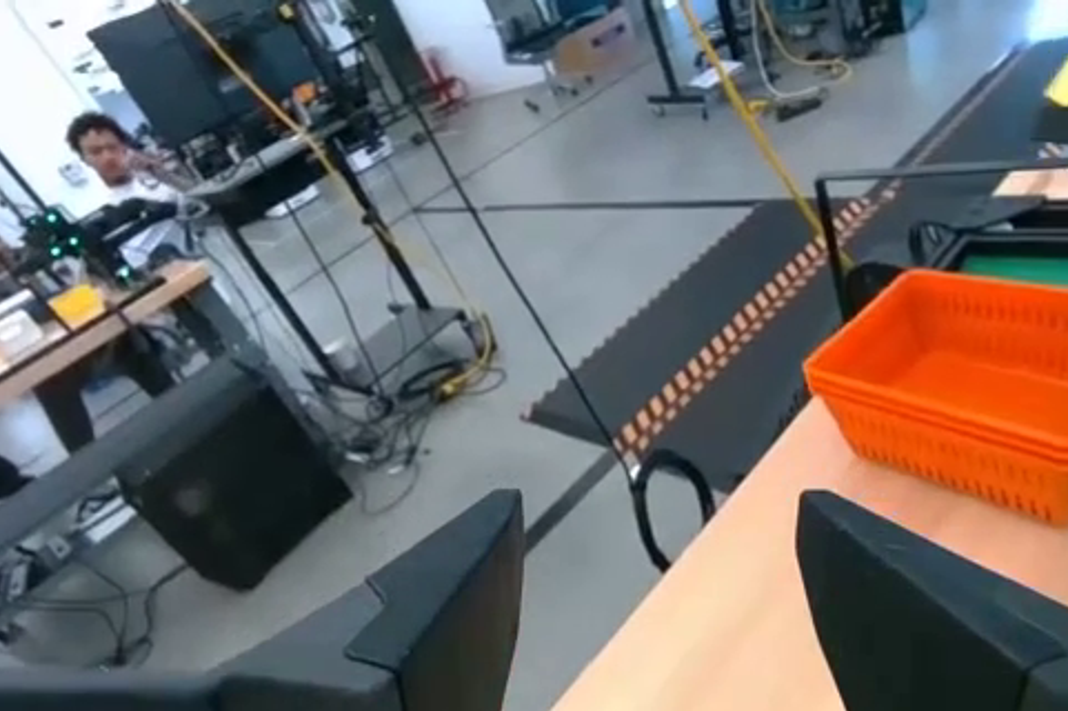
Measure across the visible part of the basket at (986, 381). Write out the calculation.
Actual span: about 12.6 cm
Edge pixels: (951, 485), (1021, 283)
Span in pixels = sqrt((1021 - 951)^2 + (485 - 283)^2) = 214 px
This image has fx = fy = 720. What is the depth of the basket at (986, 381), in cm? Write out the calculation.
Depth = focal length * actual span / span in pixels = 720 * 12.6 / 214 = 42.4 cm
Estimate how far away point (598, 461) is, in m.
2.139
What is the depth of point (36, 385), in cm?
217.3
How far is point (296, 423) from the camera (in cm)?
234.8
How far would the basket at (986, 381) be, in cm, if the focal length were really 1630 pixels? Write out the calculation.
Depth = focal length * actual span / span in pixels = 1630 * 12.6 / 214 = 96.0 cm
